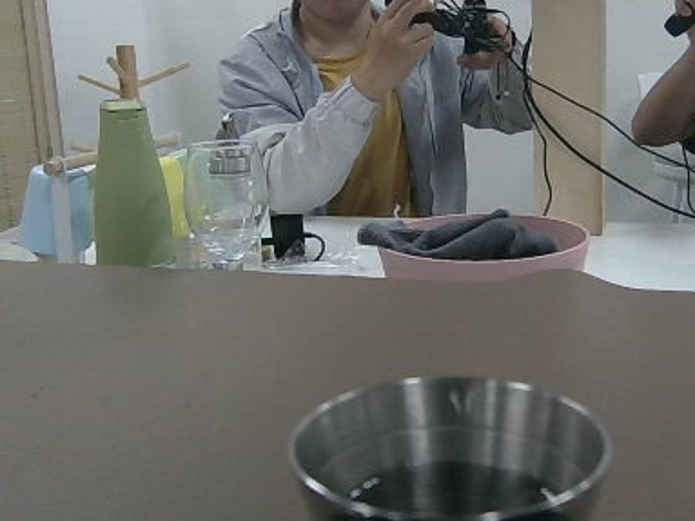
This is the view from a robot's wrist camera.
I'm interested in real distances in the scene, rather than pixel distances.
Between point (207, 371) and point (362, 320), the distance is 111 millimeters.
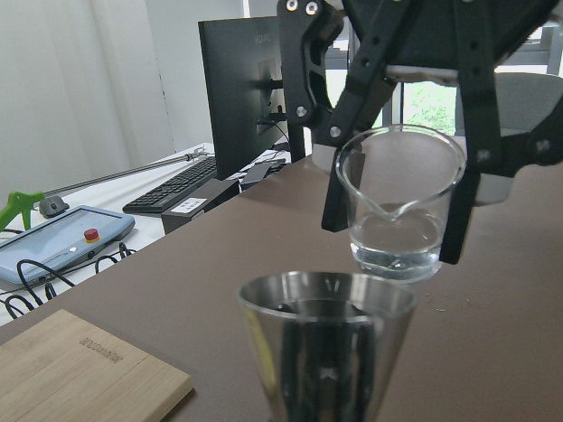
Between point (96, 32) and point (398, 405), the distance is 2504 millimeters.
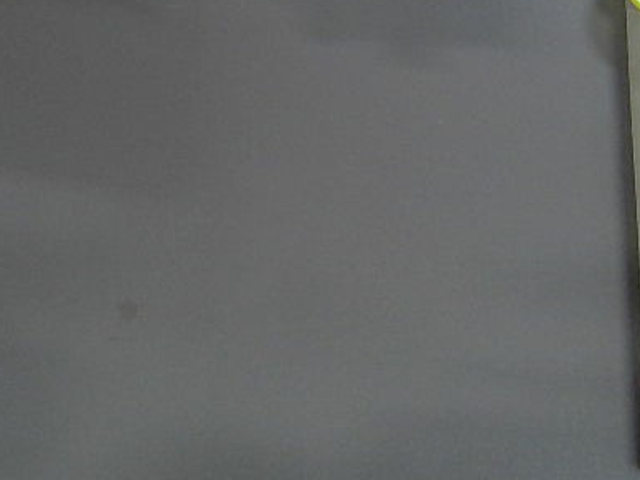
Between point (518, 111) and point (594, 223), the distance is 80 millimeters.
